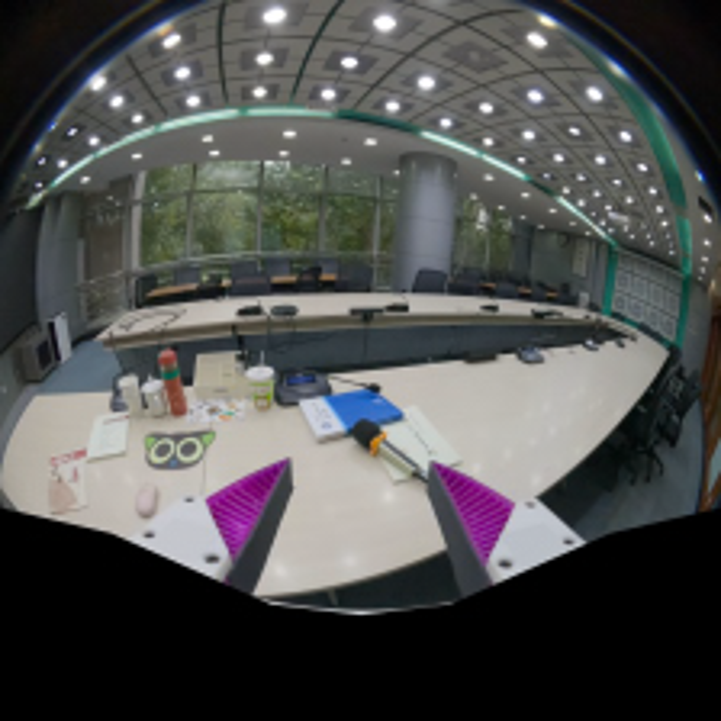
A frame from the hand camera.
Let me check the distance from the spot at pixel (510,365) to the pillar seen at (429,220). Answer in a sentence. My estimate is 11.1 ft.
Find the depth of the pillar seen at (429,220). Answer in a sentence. It's roughly 13.0 ft from the lens.
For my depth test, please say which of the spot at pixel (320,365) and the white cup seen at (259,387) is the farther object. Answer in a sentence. The spot at pixel (320,365) is farther.
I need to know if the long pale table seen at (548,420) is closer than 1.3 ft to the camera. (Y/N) N.
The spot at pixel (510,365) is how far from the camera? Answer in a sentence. It's 4.7 ft away.
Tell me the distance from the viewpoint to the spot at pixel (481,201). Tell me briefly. About 20.1 ft from the camera.
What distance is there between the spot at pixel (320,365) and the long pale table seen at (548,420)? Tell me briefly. 6.3 ft or so.
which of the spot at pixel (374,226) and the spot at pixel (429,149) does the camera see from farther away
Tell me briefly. Probably the spot at pixel (374,226).
